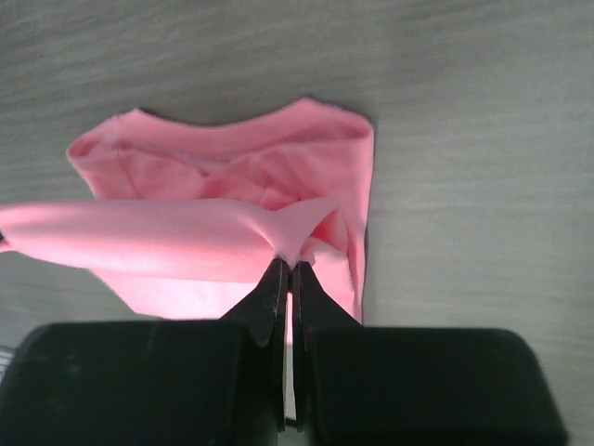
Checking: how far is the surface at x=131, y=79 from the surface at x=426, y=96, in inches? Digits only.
8.1
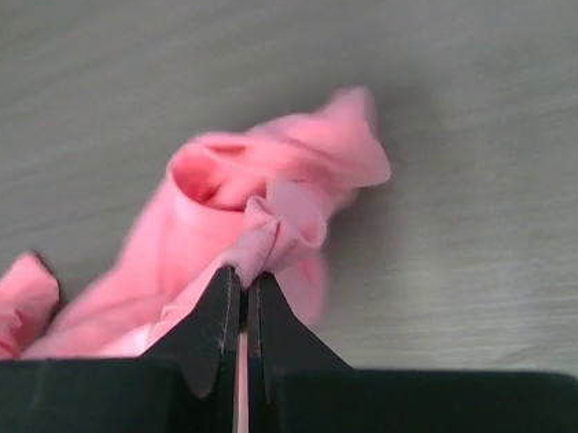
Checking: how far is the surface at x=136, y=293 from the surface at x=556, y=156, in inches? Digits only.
11.3
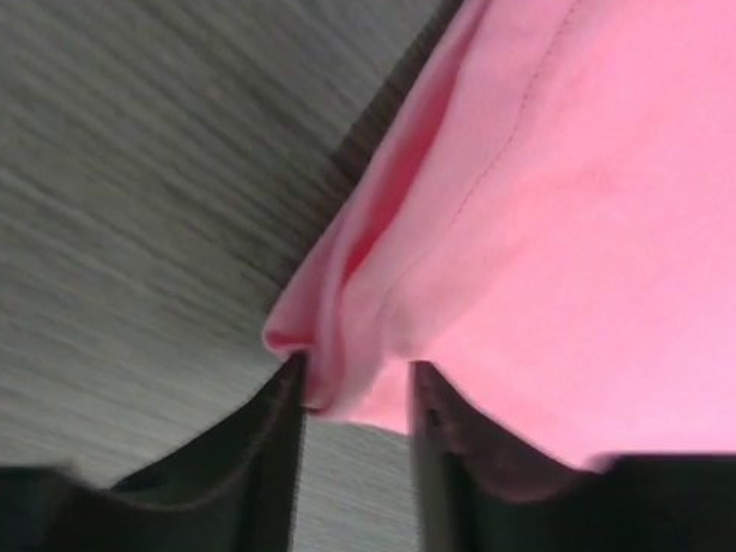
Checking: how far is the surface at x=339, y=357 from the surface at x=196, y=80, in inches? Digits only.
2.8
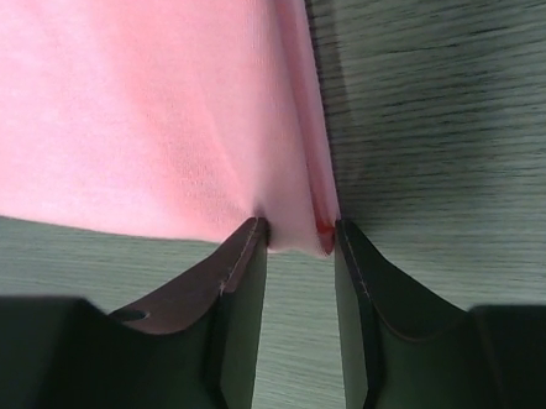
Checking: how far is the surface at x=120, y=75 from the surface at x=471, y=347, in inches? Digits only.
5.2
